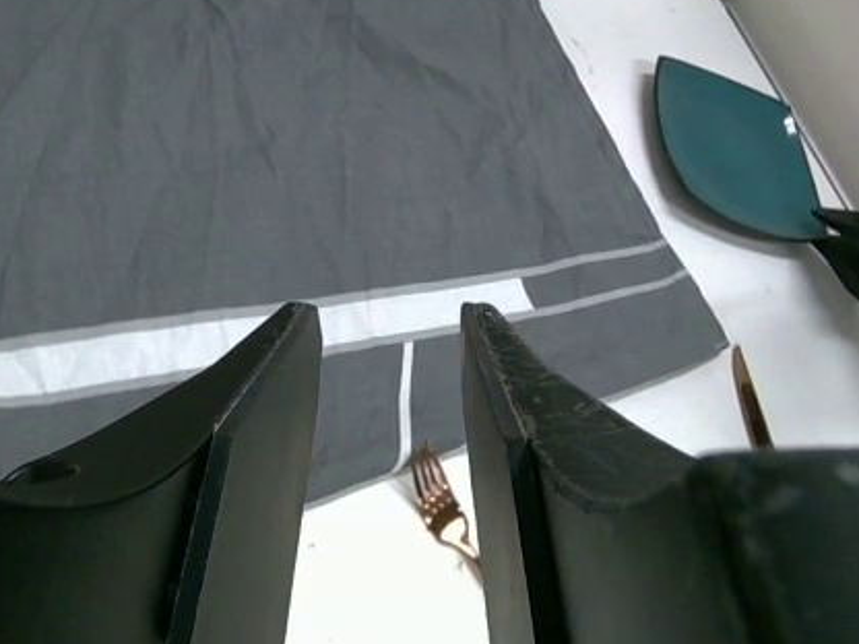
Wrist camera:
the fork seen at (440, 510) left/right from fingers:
20 millimeters right
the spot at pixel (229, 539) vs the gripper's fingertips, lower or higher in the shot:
lower
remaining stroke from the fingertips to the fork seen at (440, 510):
84 millimeters
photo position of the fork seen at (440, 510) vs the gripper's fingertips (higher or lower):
lower
